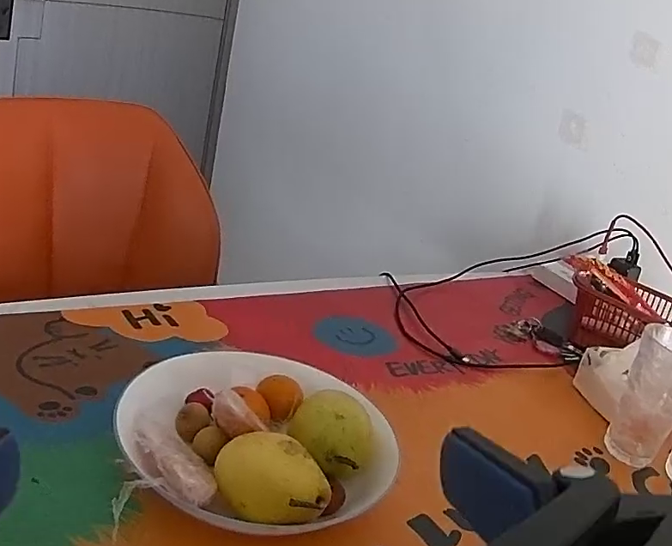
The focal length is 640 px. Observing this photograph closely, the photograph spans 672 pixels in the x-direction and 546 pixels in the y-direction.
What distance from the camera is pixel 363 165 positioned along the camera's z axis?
154.3 centimetres

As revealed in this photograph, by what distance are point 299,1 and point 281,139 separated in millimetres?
411

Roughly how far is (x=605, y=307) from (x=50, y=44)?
5.545 ft

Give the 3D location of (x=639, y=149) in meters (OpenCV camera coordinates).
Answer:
(0.514, -0.202, 0.968)

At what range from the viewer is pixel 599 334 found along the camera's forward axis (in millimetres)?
792

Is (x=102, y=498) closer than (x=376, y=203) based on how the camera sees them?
Yes

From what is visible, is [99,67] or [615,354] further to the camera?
[99,67]

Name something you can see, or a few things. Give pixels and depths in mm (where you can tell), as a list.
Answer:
- red basket [644, 304]: 772 mm
- orange chair [52, 215]: 836 mm
- clear glass [651, 397]
- yellow pear [270, 475]: 359 mm
- green-yellow pear [329, 426]: 421 mm
- white bowl [355, 486]: 424 mm

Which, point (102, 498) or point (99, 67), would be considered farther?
point (99, 67)

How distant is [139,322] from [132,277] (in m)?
0.294

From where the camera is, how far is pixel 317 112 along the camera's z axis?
167.8 cm

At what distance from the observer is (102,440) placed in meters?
0.436

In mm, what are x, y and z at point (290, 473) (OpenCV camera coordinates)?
(-25, 117, 361)

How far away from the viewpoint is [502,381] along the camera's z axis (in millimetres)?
669

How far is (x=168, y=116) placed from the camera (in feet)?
6.714

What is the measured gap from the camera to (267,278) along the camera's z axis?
192.6 centimetres

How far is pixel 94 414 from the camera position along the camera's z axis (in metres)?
0.461

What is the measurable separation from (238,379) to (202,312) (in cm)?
17.4
